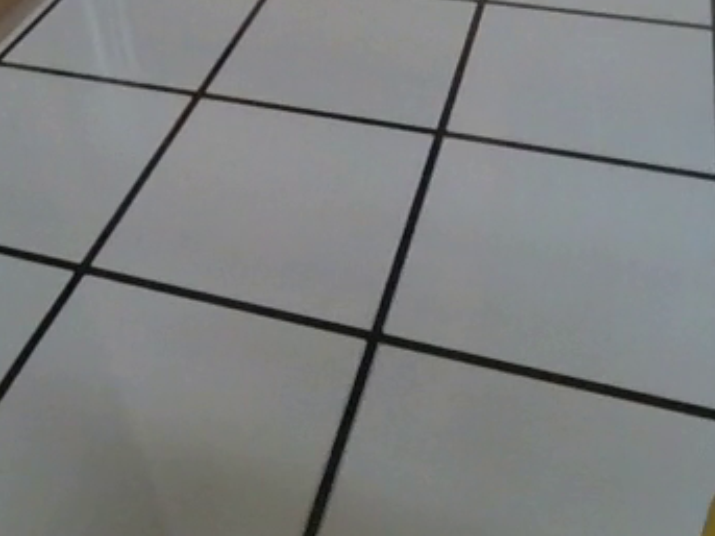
point (553, 401) distance to camera (m):
0.238
deeper of point (192, 336) and point (524, 96):
point (524, 96)
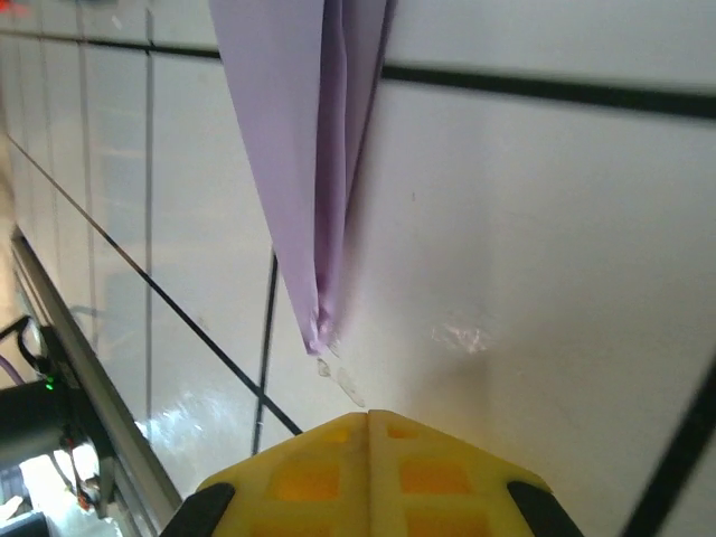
point (138, 502) distance to camera (m):
0.277
deeper of point (228, 339) and point (424, 453):
point (228, 339)
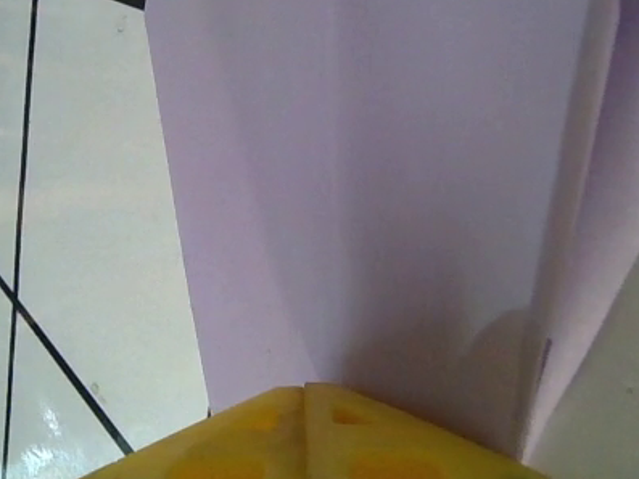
point (483, 214) distance to camera (m):
0.074
deeper of point (593, 301) and point (300, 21):
point (300, 21)
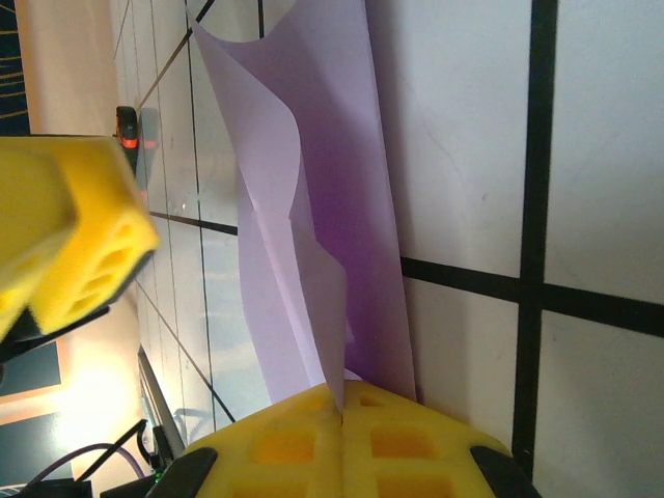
point (218, 248) distance to camera (m):
0.205
deeper of point (330, 225) and point (446, 43):
point (330, 225)
